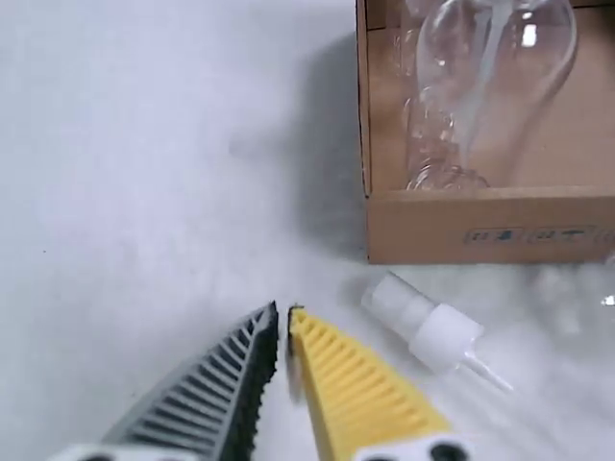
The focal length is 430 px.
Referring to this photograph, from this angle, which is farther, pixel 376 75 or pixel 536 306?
pixel 376 75

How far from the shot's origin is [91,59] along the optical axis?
0.846 ft

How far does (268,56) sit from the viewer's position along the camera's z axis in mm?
236

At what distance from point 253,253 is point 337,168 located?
0.055m

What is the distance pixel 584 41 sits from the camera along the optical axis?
207 mm

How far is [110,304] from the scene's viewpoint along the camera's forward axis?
188 millimetres

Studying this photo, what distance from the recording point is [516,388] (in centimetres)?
15.0

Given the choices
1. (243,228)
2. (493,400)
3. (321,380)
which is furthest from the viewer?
(243,228)

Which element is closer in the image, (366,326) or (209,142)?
(366,326)

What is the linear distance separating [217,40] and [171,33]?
0.103ft

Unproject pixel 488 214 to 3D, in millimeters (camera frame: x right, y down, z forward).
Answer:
(56, -6, 134)

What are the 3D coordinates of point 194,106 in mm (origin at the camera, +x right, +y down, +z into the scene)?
(-60, -67, 229)

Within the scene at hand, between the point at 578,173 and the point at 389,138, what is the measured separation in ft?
0.260

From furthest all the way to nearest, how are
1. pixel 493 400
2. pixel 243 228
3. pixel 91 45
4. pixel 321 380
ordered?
pixel 91 45
pixel 243 228
pixel 493 400
pixel 321 380

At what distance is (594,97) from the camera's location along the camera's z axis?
19.4 cm

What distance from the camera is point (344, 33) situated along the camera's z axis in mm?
234

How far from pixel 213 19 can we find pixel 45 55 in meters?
0.107

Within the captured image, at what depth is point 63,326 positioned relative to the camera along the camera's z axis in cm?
18.7

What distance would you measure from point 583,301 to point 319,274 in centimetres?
9.8

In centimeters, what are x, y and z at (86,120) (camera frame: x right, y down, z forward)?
(-12.0, -6.1, 23.7)

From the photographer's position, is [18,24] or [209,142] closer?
[209,142]

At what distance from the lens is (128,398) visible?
0.170 m

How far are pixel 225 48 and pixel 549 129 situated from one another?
0.171 meters
